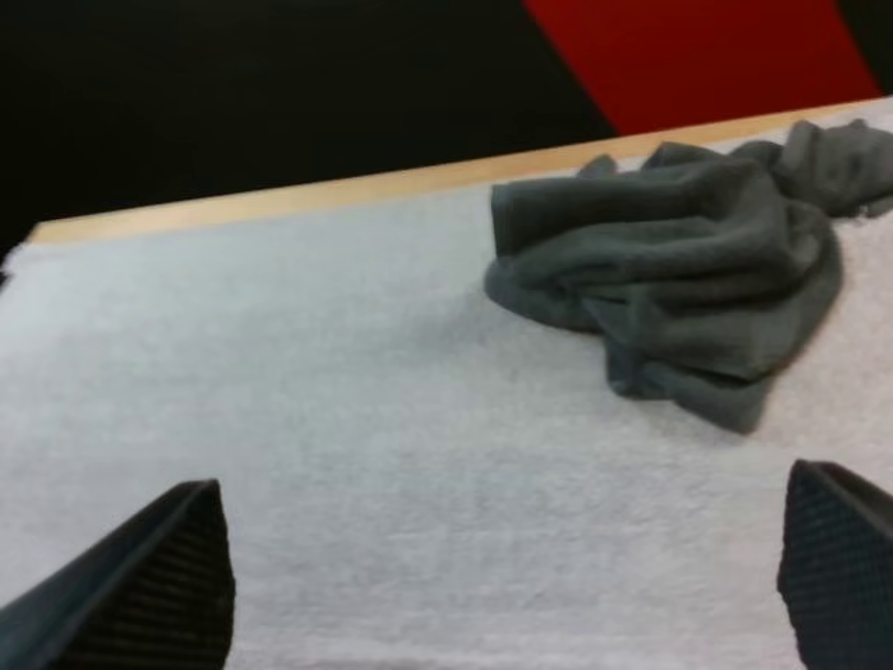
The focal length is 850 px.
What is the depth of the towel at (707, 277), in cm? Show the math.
Real size ≈ 24.6 cm
Edge pixels: (486, 277), (840, 277)
Size in pixels = 840 − 486 = 354 px
Distance = focal length × real size ÷ size in pixels = 850 × 24.6 ÷ 354 = 59.1 cm
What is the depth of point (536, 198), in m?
0.57
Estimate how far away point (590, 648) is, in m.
0.46
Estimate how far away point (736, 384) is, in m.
0.52
